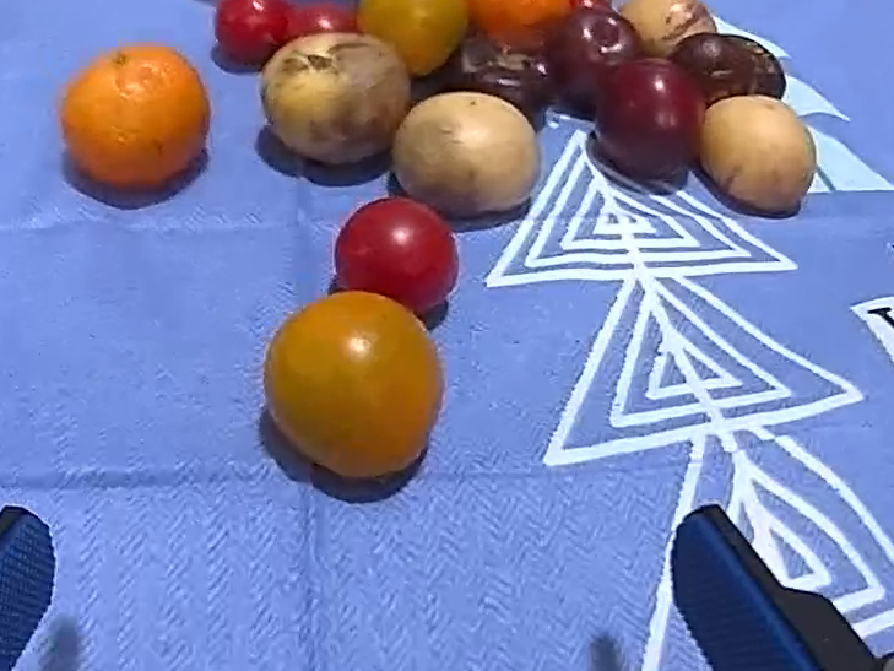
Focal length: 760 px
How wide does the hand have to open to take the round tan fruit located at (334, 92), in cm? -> I'd estimate 4.5 centimeters.
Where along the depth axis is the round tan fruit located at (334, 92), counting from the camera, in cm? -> Close to 21.6 centimeters.
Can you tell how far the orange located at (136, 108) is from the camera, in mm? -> 206 millimeters.
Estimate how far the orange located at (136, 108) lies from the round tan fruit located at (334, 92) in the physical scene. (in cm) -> About 5.8 centimeters, straight-line.
